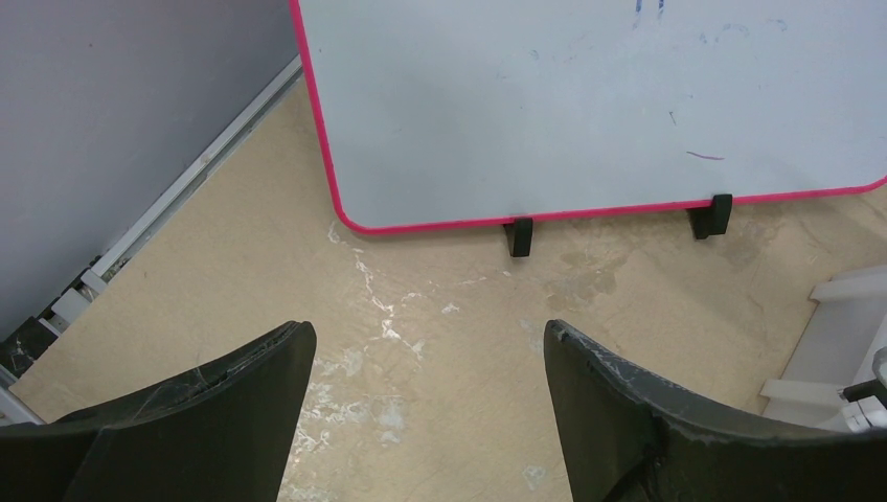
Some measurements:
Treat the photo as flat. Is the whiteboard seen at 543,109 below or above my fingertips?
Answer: Above.
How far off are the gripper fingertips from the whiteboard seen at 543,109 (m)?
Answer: About 0.198 meters.
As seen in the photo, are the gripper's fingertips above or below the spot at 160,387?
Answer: Above.
